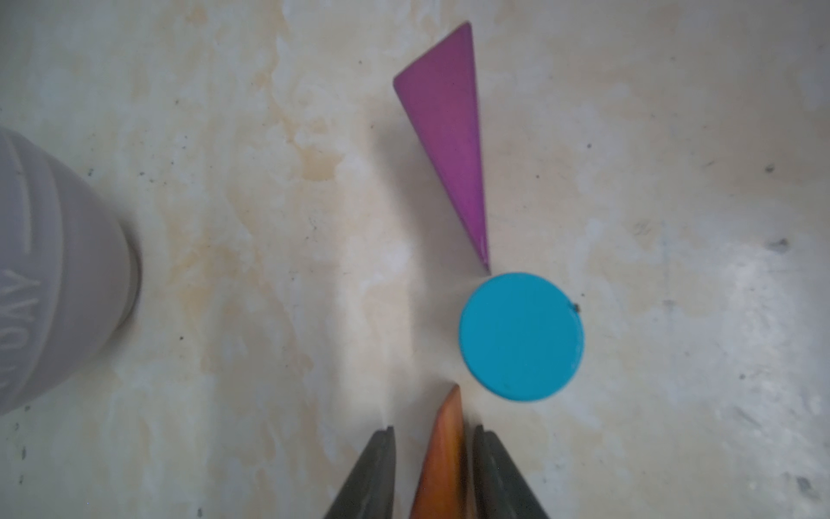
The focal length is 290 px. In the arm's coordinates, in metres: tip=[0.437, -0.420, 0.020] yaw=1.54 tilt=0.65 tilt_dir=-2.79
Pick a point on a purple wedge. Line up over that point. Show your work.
Purple wedge: pixel (448, 126)
Where the gripper would land: (426, 438)
Gap right in the image ≈ 0.014 m
Gap up in the image ≈ 0.084 m
Image right, in the arm's axes = (cos(yaw), sin(yaw)) = (cos(1.54), sin(1.54)) = (0.031, 1.000)
Image up, in the arm's axes = (-sin(yaw), cos(yaw)) = (-1.000, 0.031)
Move = gap right × image right + gap up × image up = 0.014 × (0.031, 1.000) + 0.084 × (-1.000, 0.031) = (-0.084, 0.017) m
Target = tip + move = (0.437, -0.420) + (-0.084, 0.017) = (0.353, -0.403) m
Distance to move = √((-0.084)² + 0.017²) = 0.086 m
Lined up before the move (within 0.02 m)? 0.086 ≥ 0.02, so no
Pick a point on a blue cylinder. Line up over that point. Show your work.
Blue cylinder: pixel (521, 334)
Where the gripper would land: (426, 438)
Gap right in the image ≈ 0.031 m
Gap up in the image ≈ 0.033 m
Image right, in the arm's axes = (cos(yaw), sin(yaw)) = (cos(1.54), sin(1.54)) = (0.031, 1.000)
Image up, in the arm's axes = (-sin(yaw), cos(yaw)) = (-1.000, 0.031)
Move = gap right × image right + gap up × image up = 0.031 × (0.031, 1.000) + 0.033 × (-1.000, 0.031) = (-0.032, 0.032) m
Target = tip + move = (0.437, -0.420) + (-0.032, 0.032) = (0.405, -0.388) m
Distance to move = √((-0.032)² + 0.032²) = 0.045 m
Lined up before the move (within 0.02 m)? 0.045 ≥ 0.02, so no
